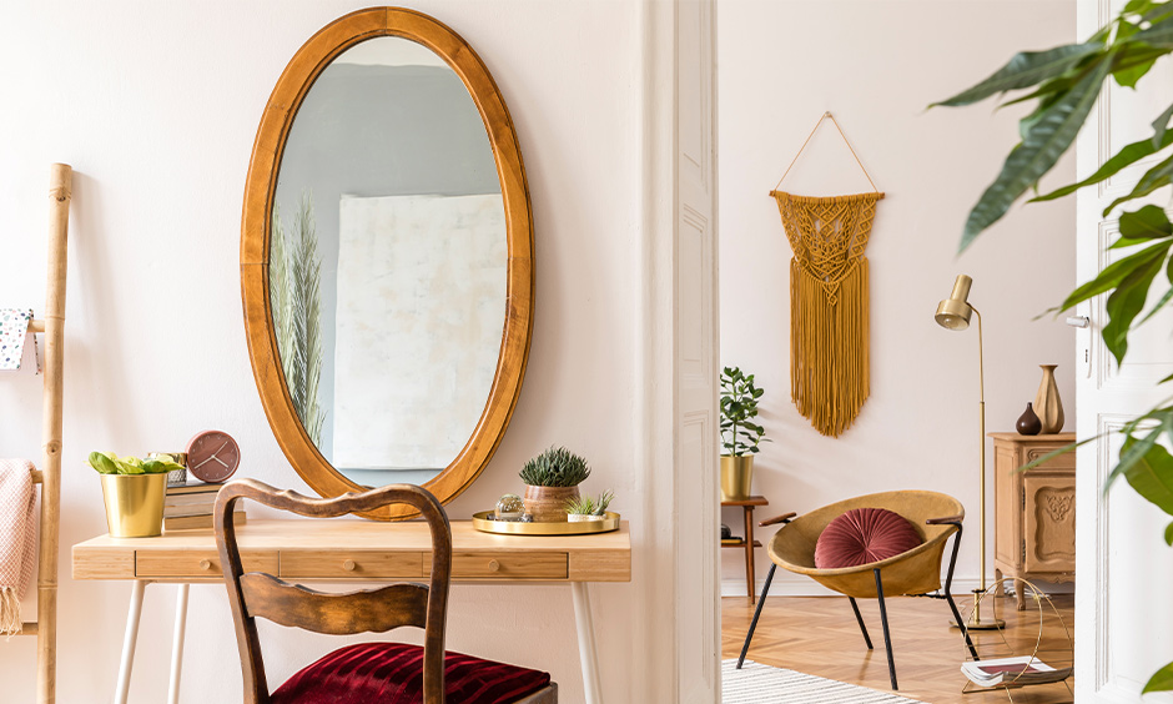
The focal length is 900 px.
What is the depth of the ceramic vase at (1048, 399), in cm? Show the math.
Opposite edges: (1041, 364), (1051, 434)
Real size ≈ 36.0 cm
Size in the image = sqrt((1051 - 1041)^2 + (434 - 364)^2) = 71 px
Depth = focal length * real size / size in the image = 900 * 36.0 / 71 = 456.3 cm
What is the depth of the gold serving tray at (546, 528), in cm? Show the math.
Opposite edges: (472, 523), (619, 523)
Real size ≈ 35.0 cm
Size in the image = 619 - 472 = 147 px
Depth = focal length * real size / size in the image = 900 * 35.0 / 147 = 214.3 cm
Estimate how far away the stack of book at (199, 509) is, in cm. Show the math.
Opposite edges: (164, 509), (244, 506)
Real size ≈ 19.8 cm
Size in the image = sqrt((244 - 164)^2 + (509 - 506)^2) = 80 px
Depth = focal length * real size / size in the image = 900 * 19.8 / 80 = 222.8 cm
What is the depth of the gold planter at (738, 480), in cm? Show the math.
Opposite edges: (736, 455), (736, 500)
Real size ≈ 23.6 cm
Size in the image = 500 - 455 = 45 px
Depth = focal length * real size / size in the image = 900 * 23.6 / 45 = 472.0 cm
